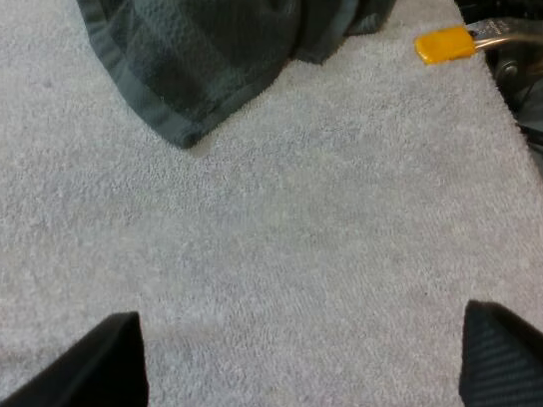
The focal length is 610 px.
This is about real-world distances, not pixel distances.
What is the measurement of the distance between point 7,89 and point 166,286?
0.742 feet

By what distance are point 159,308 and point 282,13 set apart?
8.79 inches

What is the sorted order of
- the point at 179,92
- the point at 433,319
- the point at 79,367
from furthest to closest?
the point at 179,92 → the point at 433,319 → the point at 79,367

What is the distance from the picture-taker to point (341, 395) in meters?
0.275

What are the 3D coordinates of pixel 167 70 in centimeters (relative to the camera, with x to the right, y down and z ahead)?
(-7.0, -8.9, 41.0)

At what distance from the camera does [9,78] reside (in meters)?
0.457

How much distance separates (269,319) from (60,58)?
279 mm

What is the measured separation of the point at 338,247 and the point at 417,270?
4.2cm

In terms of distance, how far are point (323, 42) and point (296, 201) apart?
0.430 ft

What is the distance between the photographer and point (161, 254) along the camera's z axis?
337mm

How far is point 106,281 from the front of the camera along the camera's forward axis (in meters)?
0.332

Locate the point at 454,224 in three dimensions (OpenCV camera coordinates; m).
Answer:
(0.096, 0.011, 0.322)

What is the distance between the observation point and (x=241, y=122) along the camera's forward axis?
391mm

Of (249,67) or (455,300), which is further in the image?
(249,67)

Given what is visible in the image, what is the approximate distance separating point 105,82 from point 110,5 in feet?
0.221

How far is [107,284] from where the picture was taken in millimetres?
330

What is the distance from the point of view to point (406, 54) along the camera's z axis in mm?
405

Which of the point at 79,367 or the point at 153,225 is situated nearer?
the point at 79,367

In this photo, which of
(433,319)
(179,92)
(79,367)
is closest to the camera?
(79,367)

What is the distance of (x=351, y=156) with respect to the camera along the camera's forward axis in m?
0.361

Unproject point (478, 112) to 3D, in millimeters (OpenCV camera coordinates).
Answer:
(123, -54, 366)

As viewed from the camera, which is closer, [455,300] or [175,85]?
[455,300]

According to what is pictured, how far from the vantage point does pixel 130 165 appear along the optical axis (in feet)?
1.257
